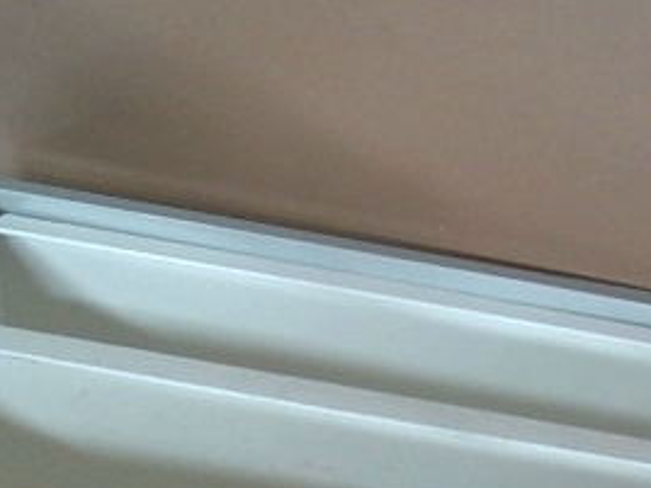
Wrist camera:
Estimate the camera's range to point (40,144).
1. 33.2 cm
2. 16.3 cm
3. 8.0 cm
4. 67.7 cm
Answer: 1
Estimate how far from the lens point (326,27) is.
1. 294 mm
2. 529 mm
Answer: 1
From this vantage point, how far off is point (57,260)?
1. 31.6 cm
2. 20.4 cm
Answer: 1
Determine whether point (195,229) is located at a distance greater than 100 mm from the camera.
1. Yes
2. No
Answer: 1
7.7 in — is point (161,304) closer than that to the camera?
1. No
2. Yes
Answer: 1
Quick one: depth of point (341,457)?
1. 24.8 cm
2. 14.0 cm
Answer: 1
